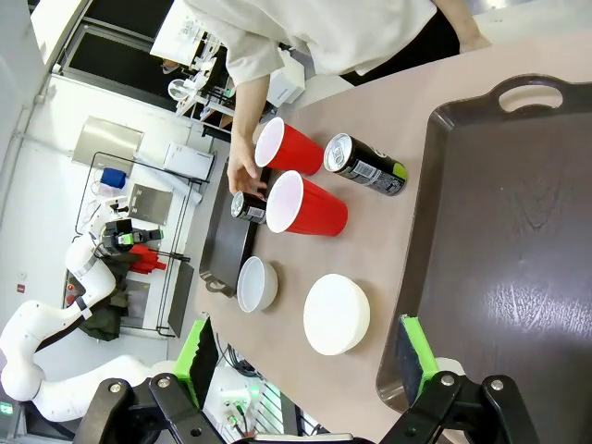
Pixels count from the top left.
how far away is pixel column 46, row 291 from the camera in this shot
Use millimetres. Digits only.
3697

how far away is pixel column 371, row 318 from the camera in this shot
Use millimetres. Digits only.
457

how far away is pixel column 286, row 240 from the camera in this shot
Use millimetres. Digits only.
693

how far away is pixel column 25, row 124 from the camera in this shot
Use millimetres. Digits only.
3385

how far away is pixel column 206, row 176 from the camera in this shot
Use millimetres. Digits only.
4716

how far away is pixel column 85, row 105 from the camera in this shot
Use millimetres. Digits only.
3855

